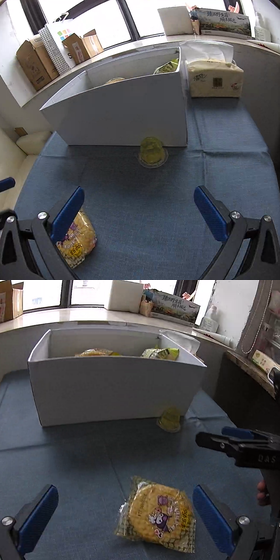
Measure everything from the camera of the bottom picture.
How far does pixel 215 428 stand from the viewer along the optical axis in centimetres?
34.5

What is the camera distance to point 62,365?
18.7 centimetres

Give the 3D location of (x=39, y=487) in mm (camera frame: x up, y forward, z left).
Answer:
(-84, 169, 130)

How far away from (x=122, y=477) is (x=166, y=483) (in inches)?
2.57

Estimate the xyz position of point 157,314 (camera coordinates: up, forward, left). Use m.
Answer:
(0.539, 0.705, -0.096)

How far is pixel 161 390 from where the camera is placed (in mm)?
274

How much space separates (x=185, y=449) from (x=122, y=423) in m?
0.121

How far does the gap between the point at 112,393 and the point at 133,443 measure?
86 mm

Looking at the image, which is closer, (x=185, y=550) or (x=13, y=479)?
(x=185, y=550)

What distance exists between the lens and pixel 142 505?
171mm

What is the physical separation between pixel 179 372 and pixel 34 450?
0.852 feet

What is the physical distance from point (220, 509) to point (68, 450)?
214 mm

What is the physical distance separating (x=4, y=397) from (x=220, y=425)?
1.664 ft

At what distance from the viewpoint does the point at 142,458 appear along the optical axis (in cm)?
24.4

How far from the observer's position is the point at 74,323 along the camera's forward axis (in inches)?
14.40

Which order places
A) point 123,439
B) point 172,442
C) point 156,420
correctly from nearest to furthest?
point 123,439, point 172,442, point 156,420

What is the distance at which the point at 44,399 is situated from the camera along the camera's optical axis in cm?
21.1

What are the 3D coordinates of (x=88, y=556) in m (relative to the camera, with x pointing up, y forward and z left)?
(-0.148, 0.125, 0.054)

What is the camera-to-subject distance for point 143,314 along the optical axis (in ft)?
2.255

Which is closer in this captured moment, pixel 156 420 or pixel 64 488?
pixel 64 488

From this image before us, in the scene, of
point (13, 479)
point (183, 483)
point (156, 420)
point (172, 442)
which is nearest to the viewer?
point (13, 479)

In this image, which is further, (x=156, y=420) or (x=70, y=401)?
(x=156, y=420)

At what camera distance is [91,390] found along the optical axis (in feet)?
0.756
